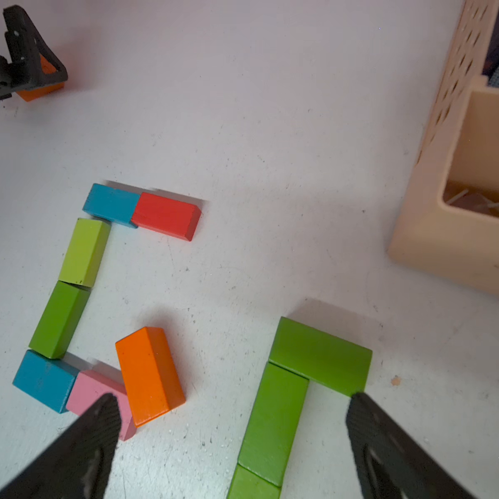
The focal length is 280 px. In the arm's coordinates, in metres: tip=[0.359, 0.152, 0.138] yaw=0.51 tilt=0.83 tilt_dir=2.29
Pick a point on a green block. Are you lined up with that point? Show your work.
Green block: pixel (322, 354)
Where the gripper would land if lowered straight down: (269, 383)
Error right in the image ≈ 0.035 m
Error up in the image ≈ 0.017 m
Image right, in the arm's axes = (cos(yaw), sin(yaw)) = (cos(0.51), sin(0.51)) = (0.873, 0.488)
Image up, in the arm's axes = (-sin(yaw), cos(yaw)) = (-0.488, 0.873)
Move = error right * image right + error up * image up = 0.035 * (0.873, 0.488) + 0.017 * (-0.488, 0.873) = (0.022, 0.032) m
Target = tip + move = (0.359, 0.152) + (0.022, 0.032) = (0.381, 0.184) m
Distance to move = sqrt(0.022^2 + 0.032^2) = 0.039 m
Lined up (within 0.02 m)? 0.039 >= 0.02, so no
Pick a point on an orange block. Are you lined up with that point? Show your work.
Orange block: pixel (148, 373)
Where the gripper would land if lowered straight down: (269, 383)
Error right in the image ≈ -0.088 m
Error up in the image ≈ 0.004 m
Image right, in the arm's axes = (cos(yaw), sin(yaw)) = (cos(0.51), sin(0.51)) = (0.873, 0.488)
Image up, in the arm's axes = (-sin(yaw), cos(yaw)) = (-0.488, 0.873)
Move = error right * image right + error up * image up = -0.088 * (0.873, 0.488) + 0.004 * (-0.488, 0.873) = (-0.079, -0.039) m
Target = tip + move = (0.359, 0.152) + (-0.079, -0.039) = (0.280, 0.113) m
Distance to move = sqrt((-0.079)^2 + (-0.039)^2) = 0.088 m
Lined up (within 0.02 m)? 0.088 >= 0.02, so no
